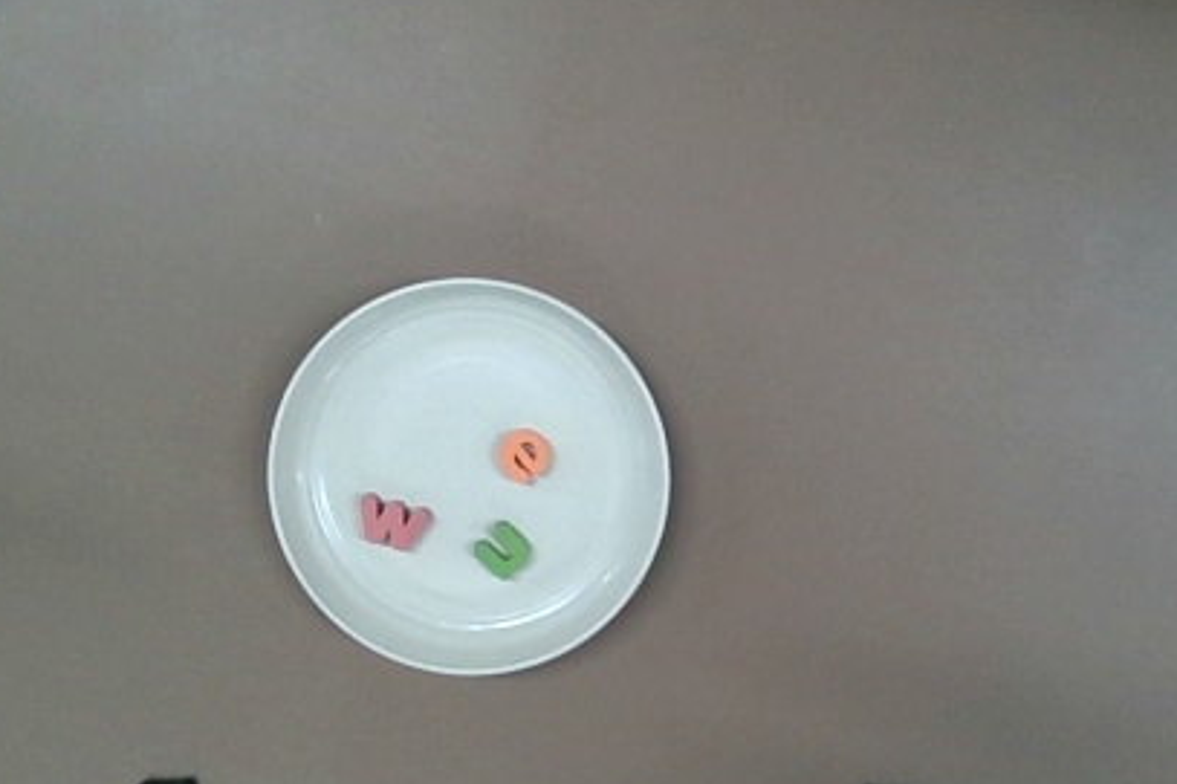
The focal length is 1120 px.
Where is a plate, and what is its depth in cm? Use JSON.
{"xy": [397, 412], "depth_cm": 57.0}
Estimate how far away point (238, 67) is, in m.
0.560
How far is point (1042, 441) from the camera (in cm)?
57.1
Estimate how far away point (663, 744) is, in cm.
59.0
